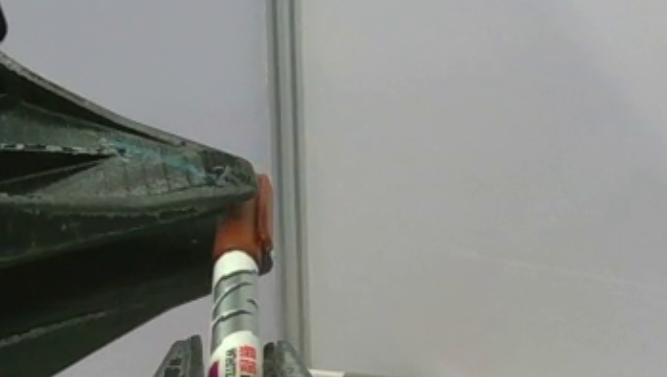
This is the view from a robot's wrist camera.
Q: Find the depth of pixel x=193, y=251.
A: approx. 20.5 centimeters
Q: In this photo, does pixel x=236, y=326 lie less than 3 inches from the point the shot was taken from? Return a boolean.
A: false
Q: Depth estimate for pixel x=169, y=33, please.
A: approx. 88.0 centimeters
